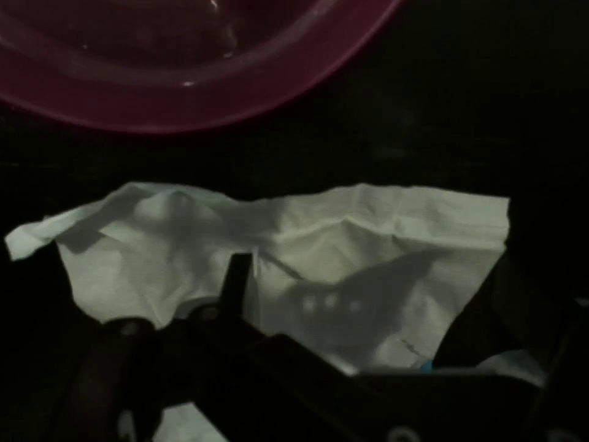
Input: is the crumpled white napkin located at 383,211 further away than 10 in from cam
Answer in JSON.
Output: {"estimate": false}
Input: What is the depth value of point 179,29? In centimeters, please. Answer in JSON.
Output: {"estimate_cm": 15.5}
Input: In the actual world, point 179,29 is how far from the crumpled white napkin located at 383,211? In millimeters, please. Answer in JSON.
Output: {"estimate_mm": 101}
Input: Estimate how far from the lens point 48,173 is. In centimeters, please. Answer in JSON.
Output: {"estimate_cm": 17.2}
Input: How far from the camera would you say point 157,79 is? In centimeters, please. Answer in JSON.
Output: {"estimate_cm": 15.8}
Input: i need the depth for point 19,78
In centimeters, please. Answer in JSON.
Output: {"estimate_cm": 13.7}
